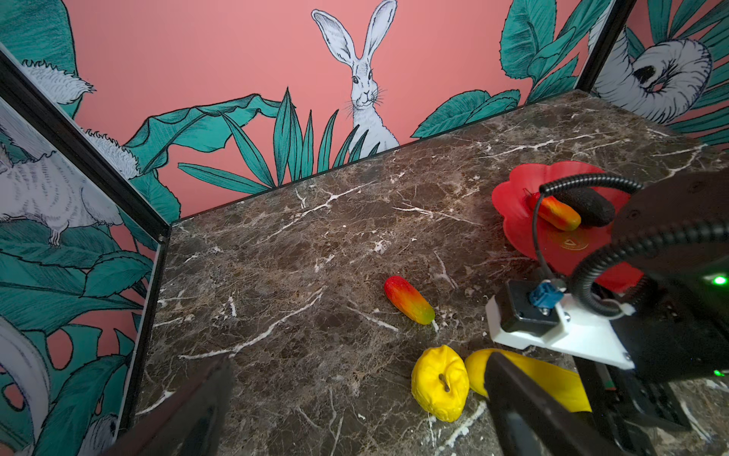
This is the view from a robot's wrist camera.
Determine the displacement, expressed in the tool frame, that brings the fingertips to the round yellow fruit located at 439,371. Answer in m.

0.089 m right, 0.170 m down and 0.115 m forward.

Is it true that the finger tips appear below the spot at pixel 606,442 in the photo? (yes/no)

No.

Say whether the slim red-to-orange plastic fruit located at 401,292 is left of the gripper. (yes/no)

no

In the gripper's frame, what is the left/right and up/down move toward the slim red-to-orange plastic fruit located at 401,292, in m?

0.064 m right and 0.161 m down.

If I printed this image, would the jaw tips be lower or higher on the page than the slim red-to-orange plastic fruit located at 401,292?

Lower.

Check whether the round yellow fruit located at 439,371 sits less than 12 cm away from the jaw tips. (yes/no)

no

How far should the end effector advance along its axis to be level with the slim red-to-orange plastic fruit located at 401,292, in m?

0.222 m.

